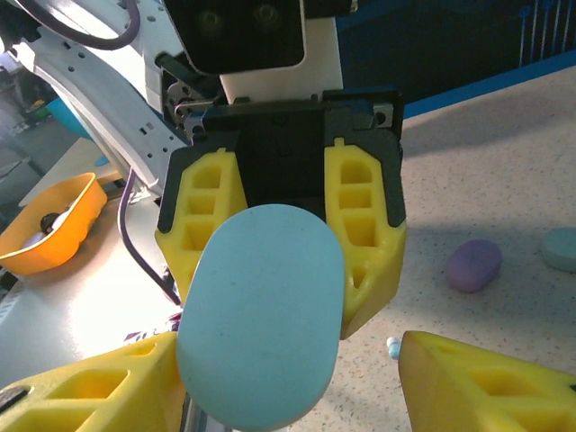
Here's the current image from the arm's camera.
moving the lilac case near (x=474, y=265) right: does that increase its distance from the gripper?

Yes.

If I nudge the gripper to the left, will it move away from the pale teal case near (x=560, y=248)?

Yes.

